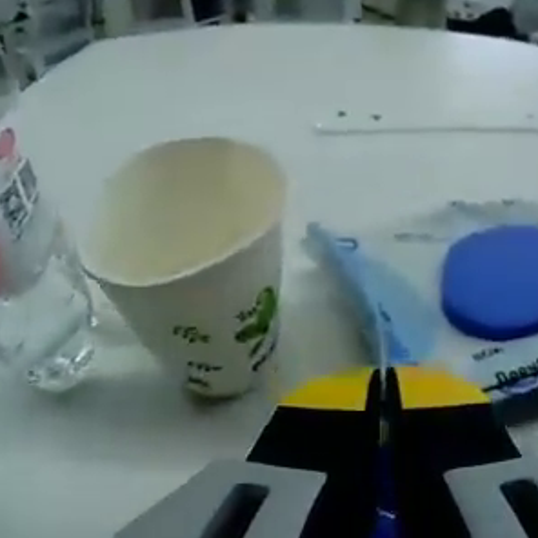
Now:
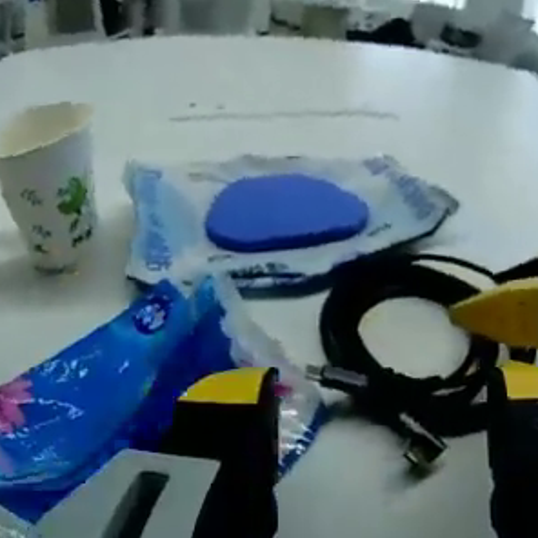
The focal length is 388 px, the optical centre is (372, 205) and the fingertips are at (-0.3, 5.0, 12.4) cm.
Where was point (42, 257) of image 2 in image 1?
[202, 388]
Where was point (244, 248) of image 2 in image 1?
[504, 335]
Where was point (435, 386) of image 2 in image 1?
out of view
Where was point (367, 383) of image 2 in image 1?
out of view
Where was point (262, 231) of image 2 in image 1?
[523, 312]
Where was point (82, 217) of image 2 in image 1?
[269, 332]
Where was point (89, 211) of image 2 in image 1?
[277, 318]
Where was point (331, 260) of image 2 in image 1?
out of view
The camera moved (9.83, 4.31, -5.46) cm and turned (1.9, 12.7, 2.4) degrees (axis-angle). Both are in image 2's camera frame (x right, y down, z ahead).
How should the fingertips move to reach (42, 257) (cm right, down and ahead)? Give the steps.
Same point in image 1: (202, 388)
Lens distortion: noticeable, but triangulation still works here
With the camera's turn undone = (202, 388) rotated by (-1.9, -12.7, -2.4) degrees = (92, 440)
Disparity in y = 440 - 257 = 183 px
Pixels from centre = 440 - 205 = 235 px
Depth = (focal length * move down - pixels from centre * move ahead) / disparity = (388 * 4.31 - 235 * (-5.46)) / 183 = (1672.28 - (-1283.1)) / 183 = 2955.38 / 183 = 16.1 cm
Right of the camera: about -19.0 cm
Down from the camera: about 3.0 cm
From the fingertips = (right, down, depth) - fingertips = (-19.0, 3.0, 16.1) - (-0.3, 5.0, 12.4) = (-18.7, -2.0, 3.7) cm
Is that point where the fingertips would close? no
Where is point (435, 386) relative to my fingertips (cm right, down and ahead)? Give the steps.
Same point in image 1: out of view, so can't triangulate
Depth by eye: about 15.6 cm
Right of the camera: about 2.8 cm
Down from the camera: about 8.0 cm
From the fingertips = (right, down, depth) - fingertips = (2.8, 8.0, 15.6) - (-0.3, 5.0, 12.4) = (3.1, 3.0, 3.2) cm
Is that point where the fingertips would close? no
